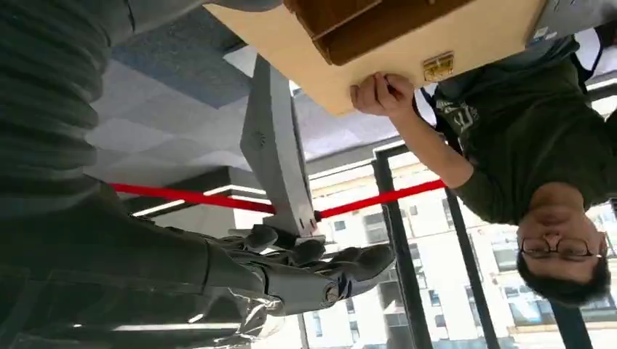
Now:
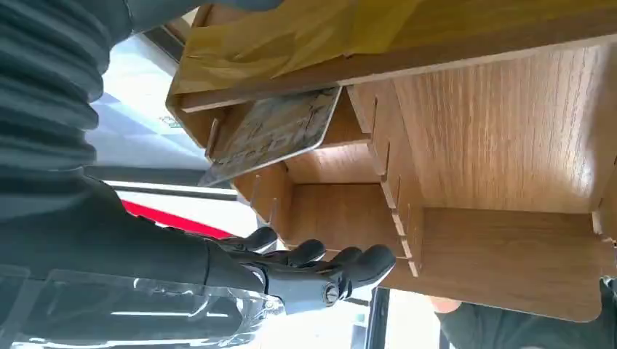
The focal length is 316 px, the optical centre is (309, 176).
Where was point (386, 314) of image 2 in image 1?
[408, 249]
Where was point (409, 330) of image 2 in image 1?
[434, 255]
